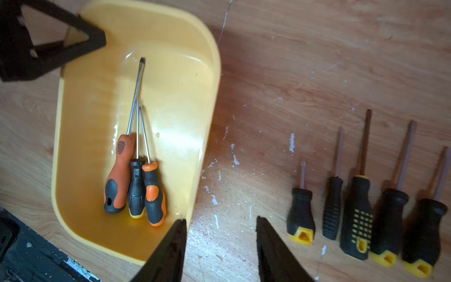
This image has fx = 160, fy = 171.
Prompt: The small screwdriver at (357, 216) is to the right of the end effector, true? True or false?
Response: True

Prompt: Ignoring left-right and up-down, how far ahead of the fingers along the approach axis is the black screwdriver at (332, 205)? Tell me briefly.
Response: Still 8.8 cm.

Prompt: From the jaws, how far left or right is the orange screwdriver at (118, 179)? Answer in a sentence.
Response: My estimate is 14.0 cm left.

Prompt: Left or right: where is the black screwdriver at (332, 205) relative to the jaws? Tell me briefly.
Response: Going by the photo, right.

Prompt: By how much should the gripper move forward to bring its tips level with the orange screwdriver at (118, 179)? Tell me briefly.
Response: Approx. 10.3 cm.

Prompt: The small screwdriver at (357, 216) — depth? Tell me briefly.
Response: Maybe 19.4 cm.

